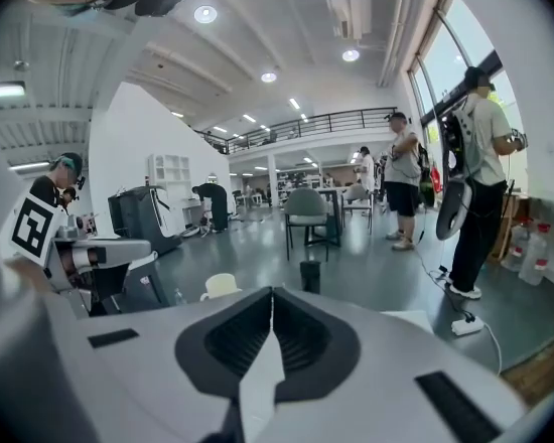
What's the straight distance from point column 367, row 272 over to the pale cup located at column 221, row 286?
a: 2.16 m b: 1.38 m
b
What depth does the camera see point column 211, row 118 at?
a: 3.18 m b: 6.95 m
b
How much more distant from the viewpoint is point column 245, row 81 than point column 367, row 272?
a: 2.66 m b: 1.70 m c: 4.14 m d: 6.45 m
c
Need to know if the pale cup located at column 221, row 286 is further from the camera than point column 177, row 135.
a: Yes b: No
b
Determine whether point column 301, row 247 is positioned at a distance of less than 3 m from the camera.
a: Yes b: No
a
